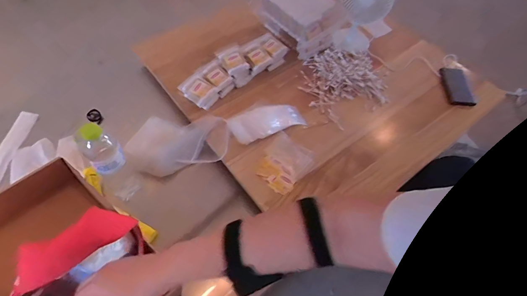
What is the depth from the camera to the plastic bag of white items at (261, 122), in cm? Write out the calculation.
Edges: (231, 132), (298, 110)
Physical size across the view ≈ 17.3 cm
Size in pixels = √((298 − 231)² + (132 − 110)²) = 71 px
Focal length ≈ 320 px
Depth = focal length × physical size ÷ size in pixels = 320 × 17.3 ÷ 71 = 78.0 cm
